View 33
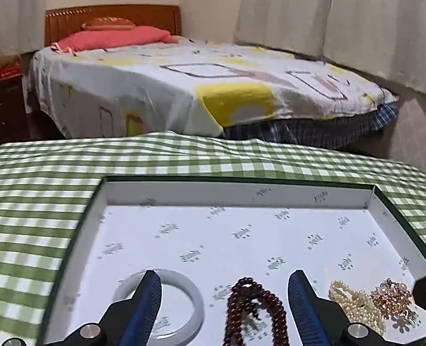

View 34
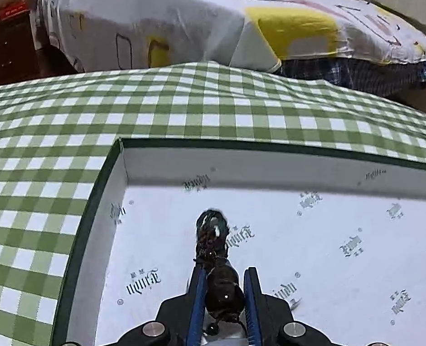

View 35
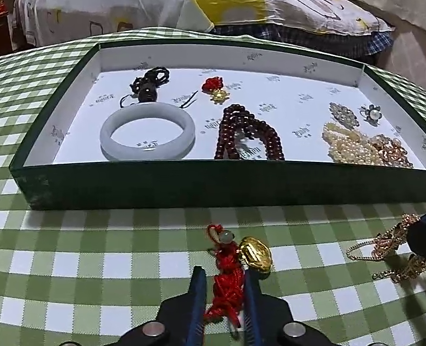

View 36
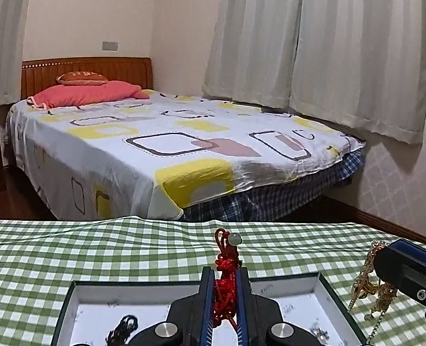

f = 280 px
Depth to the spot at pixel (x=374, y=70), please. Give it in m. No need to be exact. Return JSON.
{"estimate_m": 1.36}
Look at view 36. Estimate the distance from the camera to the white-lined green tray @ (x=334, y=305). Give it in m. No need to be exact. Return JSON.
{"estimate_m": 0.30}
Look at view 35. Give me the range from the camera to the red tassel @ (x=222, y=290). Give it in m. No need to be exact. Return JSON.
{"estimate_m": 0.12}
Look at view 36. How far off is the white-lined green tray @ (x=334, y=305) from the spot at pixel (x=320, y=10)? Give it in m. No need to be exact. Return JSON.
{"estimate_m": 1.78}
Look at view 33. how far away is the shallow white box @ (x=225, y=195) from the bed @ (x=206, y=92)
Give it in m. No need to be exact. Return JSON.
{"estimate_m": 0.29}
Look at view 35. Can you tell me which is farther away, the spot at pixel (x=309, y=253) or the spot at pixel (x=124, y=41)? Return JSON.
{"estimate": "spot at pixel (x=124, y=41)"}
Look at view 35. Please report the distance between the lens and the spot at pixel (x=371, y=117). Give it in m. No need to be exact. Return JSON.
{"estimate_m": 0.25}
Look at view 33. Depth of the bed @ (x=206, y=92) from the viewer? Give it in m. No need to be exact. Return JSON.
{"estimate_m": 0.53}
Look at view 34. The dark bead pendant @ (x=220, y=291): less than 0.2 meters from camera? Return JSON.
{"estimate": true}
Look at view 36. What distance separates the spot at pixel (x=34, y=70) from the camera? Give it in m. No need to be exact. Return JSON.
{"estimate_m": 1.89}
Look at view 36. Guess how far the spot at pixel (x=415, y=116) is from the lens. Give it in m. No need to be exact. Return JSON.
{"estimate_m": 1.23}
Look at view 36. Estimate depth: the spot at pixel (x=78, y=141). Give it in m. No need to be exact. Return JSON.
{"estimate_m": 0.80}
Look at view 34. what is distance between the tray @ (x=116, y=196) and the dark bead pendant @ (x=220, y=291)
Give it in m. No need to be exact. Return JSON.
{"estimate_m": 0.09}
